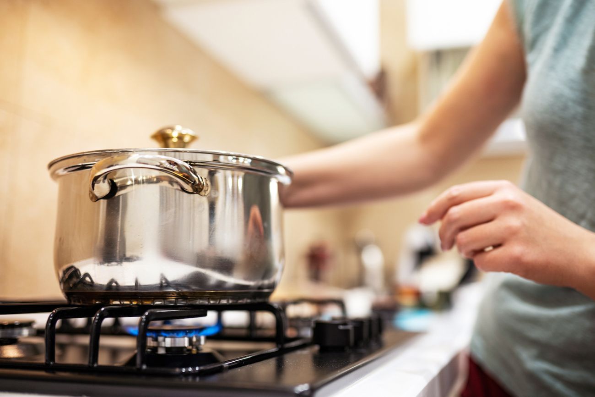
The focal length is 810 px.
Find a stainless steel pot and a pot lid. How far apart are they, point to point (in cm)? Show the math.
Stainless steel pot: pixel (168, 224), depth ≈ 68.6 cm
Pot lid: pixel (178, 152), depth ≈ 68.8 cm
Offset in the image plane ≈ 6.1 cm
Depth offset = 68.8 - 68.6 = 0.2 cm
Distance = sqrt(offset in the image plane^2 + depth offset^2) = sqrt(6.1^2 + 0.2^2) = 6.1 cm
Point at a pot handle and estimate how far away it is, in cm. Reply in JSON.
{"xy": [143, 162], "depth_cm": 65.7}
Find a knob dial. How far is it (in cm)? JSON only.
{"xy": [333, 334], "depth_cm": 79.0}
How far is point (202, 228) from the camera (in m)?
0.698
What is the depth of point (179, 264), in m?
0.685
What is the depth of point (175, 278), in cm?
68.4
